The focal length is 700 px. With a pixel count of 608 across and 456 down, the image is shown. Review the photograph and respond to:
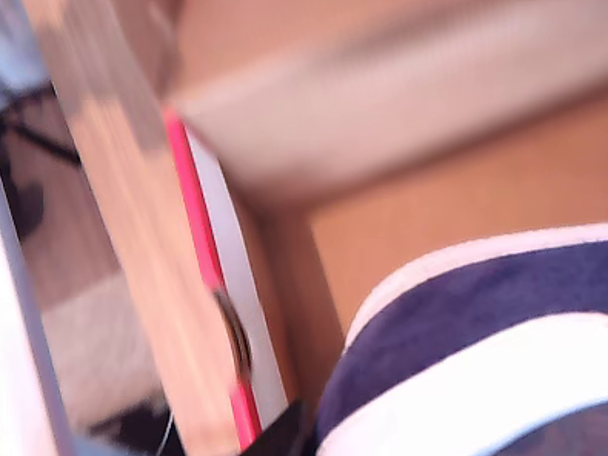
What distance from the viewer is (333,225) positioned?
380mm

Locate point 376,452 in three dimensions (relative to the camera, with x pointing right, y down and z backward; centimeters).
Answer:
(0.9, 2.9, -8.7)

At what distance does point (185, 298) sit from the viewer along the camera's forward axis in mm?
390

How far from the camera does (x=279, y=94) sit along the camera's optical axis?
0.316m

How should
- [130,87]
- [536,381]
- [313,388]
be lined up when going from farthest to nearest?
[130,87] > [313,388] > [536,381]

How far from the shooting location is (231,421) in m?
0.360

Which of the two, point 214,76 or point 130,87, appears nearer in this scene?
point 214,76

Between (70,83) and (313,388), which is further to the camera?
(70,83)

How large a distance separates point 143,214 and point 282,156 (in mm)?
108

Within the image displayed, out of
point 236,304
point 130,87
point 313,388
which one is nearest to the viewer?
point 236,304

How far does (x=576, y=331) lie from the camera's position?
3.26 inches

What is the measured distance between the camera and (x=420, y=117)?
0.353 metres

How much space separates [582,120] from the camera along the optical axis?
1.199ft

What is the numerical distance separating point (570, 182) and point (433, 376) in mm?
295

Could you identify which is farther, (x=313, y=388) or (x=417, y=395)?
(x=313, y=388)

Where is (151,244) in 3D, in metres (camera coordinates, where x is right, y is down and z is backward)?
(-0.088, 0.010, -0.407)

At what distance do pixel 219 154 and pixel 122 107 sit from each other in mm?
137

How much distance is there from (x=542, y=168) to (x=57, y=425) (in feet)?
0.996

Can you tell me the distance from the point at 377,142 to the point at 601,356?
0.941 feet

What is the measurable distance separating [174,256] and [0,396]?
0.128 meters

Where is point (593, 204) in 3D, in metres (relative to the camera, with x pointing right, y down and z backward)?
(0.145, -0.012, -0.349)

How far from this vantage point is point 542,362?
0.083 metres

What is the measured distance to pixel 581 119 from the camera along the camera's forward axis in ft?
1.199
